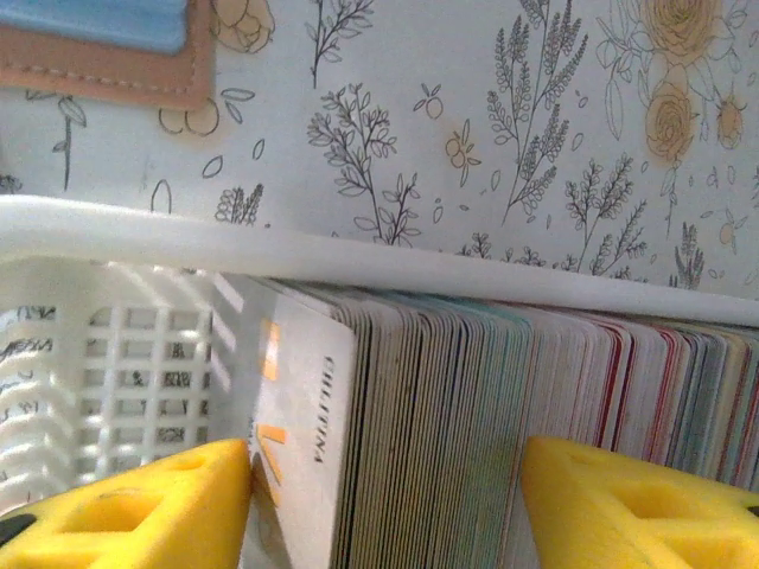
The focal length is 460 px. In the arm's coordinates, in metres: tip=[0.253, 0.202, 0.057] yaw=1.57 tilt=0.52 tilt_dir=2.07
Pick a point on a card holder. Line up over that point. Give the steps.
Card holder: pixel (95, 65)
Spot straight below the gripper: (388, 460)
Gap right in the image ~ -0.045 m
Gap up in the image ~ 0.081 m
Image right, in the arm's axes = (cos(yaw), sin(yaw)) = (cos(1.57), sin(1.57)) = (0.001, 1.000)
Image up, in the arm's axes = (-sin(yaw), cos(yaw)) = (-1.000, 0.001)
Move = gap right * image right + gap up * image up = -0.045 * (0.001, 1.000) + 0.081 * (-1.000, 0.001) = (-0.081, -0.045) m
Goal = tip + move = (0.253, 0.202) + (-0.081, -0.045) = (0.172, 0.157) m
Length of the move = sqrt((-0.081)**2 + (-0.045)**2) = 0.093 m
Lined up before the move (within 0.02 m)? 0.093 >= 0.02, so no
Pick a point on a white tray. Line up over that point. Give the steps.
White tray: pixel (119, 243)
Spot straight below the gripper: (388, 460)
Gap right in the image ~ -0.042 m
Gap up in the image ~ 0.046 m
Image right, in the arm's axes = (cos(yaw), sin(yaw)) = (cos(1.57), sin(1.57)) = (0.001, 1.000)
Image up, in the arm's axes = (-sin(yaw), cos(yaw)) = (-1.000, 0.001)
Move = gap right * image right + gap up * image up = -0.042 * (0.001, 1.000) + 0.046 * (-1.000, 0.001) = (-0.046, -0.042) m
Goal = tip + move = (0.253, 0.202) + (-0.046, -0.042) = (0.207, 0.160) m
Length of the move = sqrt((-0.046)**2 + (-0.042)**2) = 0.062 m
Lined up before the move (within 0.02 m)? 0.062 >= 0.02, so no
